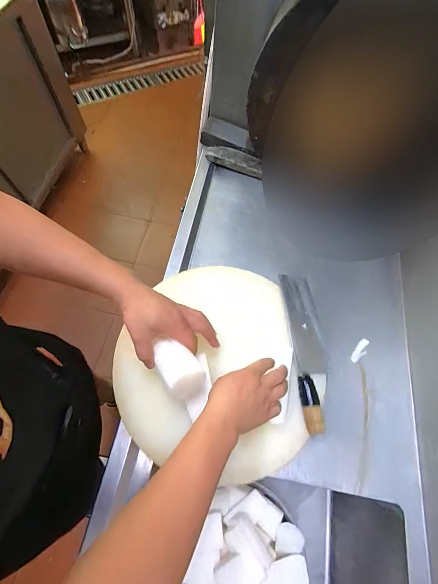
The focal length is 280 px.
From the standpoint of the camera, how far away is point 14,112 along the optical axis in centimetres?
148.3

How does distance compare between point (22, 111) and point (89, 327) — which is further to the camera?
point (22, 111)

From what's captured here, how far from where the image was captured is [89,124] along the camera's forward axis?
2.29 meters

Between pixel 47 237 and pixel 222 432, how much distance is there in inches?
13.74

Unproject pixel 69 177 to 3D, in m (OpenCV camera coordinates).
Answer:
(-0.942, -0.716, 1.749)

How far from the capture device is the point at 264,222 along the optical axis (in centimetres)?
76.5

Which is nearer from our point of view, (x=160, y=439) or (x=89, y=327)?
(x=160, y=439)

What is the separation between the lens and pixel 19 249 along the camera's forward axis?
368 mm

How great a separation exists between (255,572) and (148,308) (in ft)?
1.77

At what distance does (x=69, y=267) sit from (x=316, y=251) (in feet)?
1.80

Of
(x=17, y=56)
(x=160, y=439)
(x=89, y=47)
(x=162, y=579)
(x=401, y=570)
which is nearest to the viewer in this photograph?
(x=162, y=579)

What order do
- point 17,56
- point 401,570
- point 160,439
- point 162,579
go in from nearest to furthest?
point 162,579 < point 160,439 < point 401,570 < point 17,56

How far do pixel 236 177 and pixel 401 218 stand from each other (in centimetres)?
43.1

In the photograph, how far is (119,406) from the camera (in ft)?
1.52

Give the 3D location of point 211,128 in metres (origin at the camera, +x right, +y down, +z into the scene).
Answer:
(-0.021, -0.465, 0.792)

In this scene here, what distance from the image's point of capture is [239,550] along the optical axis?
534 millimetres

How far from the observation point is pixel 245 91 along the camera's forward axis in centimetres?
70.9

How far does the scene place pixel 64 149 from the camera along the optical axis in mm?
1667

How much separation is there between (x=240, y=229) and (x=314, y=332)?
0.35 m

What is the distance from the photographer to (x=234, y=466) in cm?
46.3

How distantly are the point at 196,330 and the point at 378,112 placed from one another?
22.87 inches

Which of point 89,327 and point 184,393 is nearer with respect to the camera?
point 184,393

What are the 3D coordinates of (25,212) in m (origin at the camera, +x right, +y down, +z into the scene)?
(-0.258, -0.106, 0.370)
